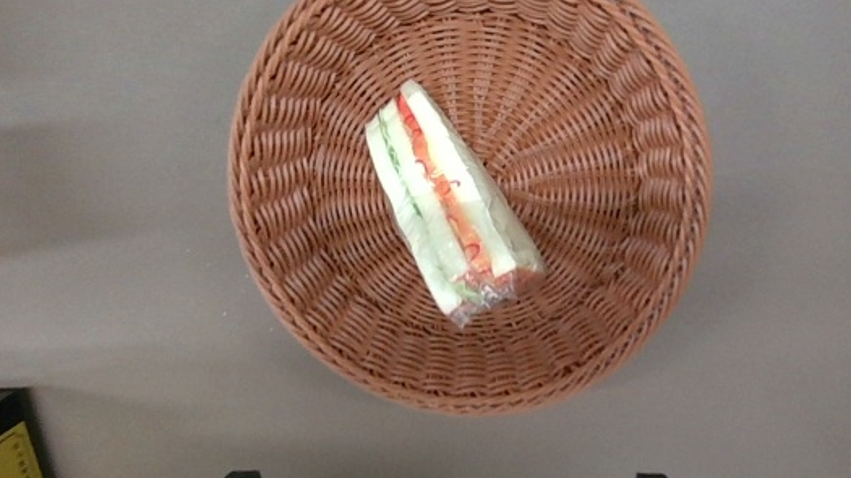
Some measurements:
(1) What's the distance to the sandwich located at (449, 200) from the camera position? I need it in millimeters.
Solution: About 338mm.
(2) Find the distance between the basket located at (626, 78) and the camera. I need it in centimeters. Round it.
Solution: About 38cm.
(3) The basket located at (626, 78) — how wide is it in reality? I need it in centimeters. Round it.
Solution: About 29cm.
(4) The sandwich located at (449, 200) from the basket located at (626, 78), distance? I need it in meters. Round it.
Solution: About 0.14m.
